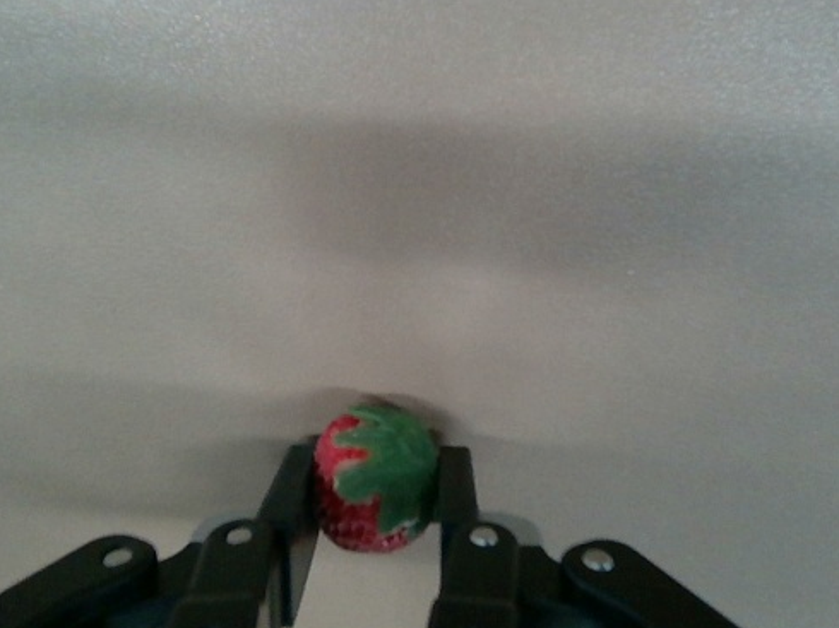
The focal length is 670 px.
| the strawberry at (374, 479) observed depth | 0.136 metres |
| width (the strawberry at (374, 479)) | 0.026 metres |
